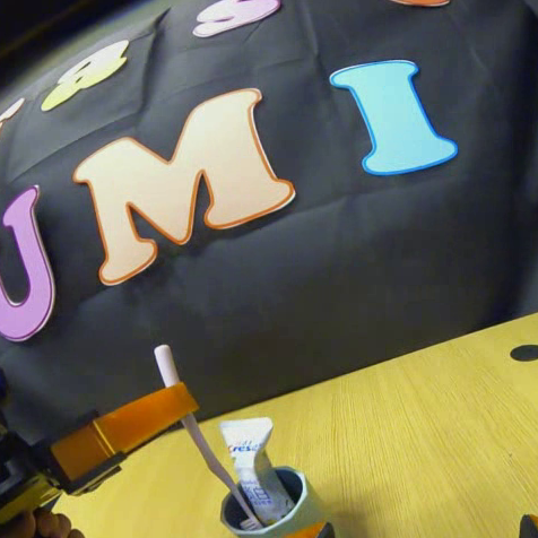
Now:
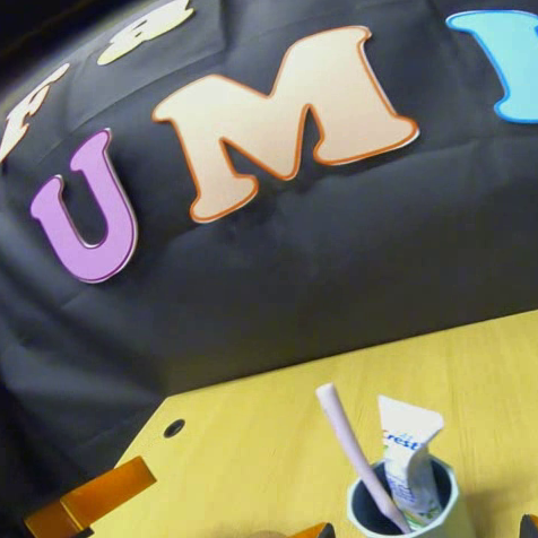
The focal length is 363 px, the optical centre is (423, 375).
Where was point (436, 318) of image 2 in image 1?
[320, 366]
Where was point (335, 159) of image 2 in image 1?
[222, 223]
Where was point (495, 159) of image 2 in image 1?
[362, 213]
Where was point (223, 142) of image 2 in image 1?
[128, 207]
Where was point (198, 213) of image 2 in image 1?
[106, 275]
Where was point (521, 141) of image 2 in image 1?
[386, 193]
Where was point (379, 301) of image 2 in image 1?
[265, 354]
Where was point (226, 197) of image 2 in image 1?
[130, 261]
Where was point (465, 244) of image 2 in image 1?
[338, 295]
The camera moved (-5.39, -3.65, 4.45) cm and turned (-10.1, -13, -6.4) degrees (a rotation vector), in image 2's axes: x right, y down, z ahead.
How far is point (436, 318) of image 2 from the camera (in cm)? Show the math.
In image 1: (320, 366)
Lens distortion: too large to triangulate
Depth by eye ≈ 61.2 cm
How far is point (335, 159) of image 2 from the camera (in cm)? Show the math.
In image 1: (222, 223)
Lens distortion: too large to triangulate
Depth by eye ≈ 42.4 cm
